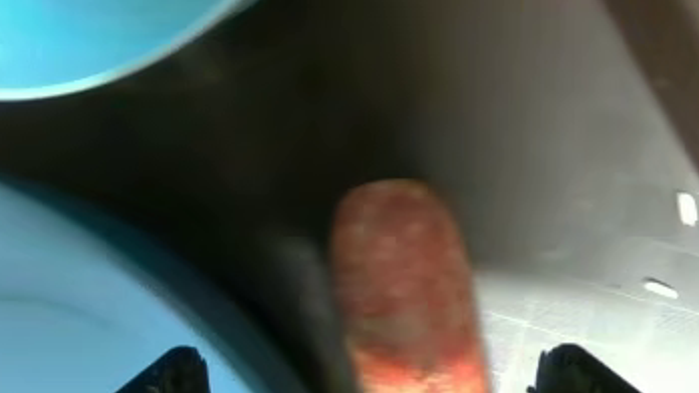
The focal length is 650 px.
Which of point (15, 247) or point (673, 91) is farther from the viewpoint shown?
point (15, 247)

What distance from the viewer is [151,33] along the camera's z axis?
0.355ft

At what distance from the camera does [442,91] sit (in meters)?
0.14

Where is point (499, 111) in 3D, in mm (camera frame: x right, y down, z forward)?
(31, -18, 134)

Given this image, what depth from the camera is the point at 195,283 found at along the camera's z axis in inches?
5.64

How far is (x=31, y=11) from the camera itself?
12.7 cm

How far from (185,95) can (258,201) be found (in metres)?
0.03

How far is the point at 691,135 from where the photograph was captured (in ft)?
0.42

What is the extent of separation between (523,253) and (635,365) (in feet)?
0.11

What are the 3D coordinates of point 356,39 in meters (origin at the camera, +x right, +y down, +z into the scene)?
(0.001, -0.033, 0.136)

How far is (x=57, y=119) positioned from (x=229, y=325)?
63 millimetres

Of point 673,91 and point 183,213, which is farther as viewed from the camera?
point 183,213

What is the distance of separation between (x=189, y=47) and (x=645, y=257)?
0.11 metres

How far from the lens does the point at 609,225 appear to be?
0.14 meters

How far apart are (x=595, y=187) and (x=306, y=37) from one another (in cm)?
6.8

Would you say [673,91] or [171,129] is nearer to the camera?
[673,91]

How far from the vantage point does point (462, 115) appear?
0.14 m

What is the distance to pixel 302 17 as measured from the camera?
0.14 m

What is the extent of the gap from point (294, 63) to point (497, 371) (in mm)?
80

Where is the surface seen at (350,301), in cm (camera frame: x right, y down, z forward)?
(0.0, 1.9, 12.3)

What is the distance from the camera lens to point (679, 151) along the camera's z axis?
5.11 inches
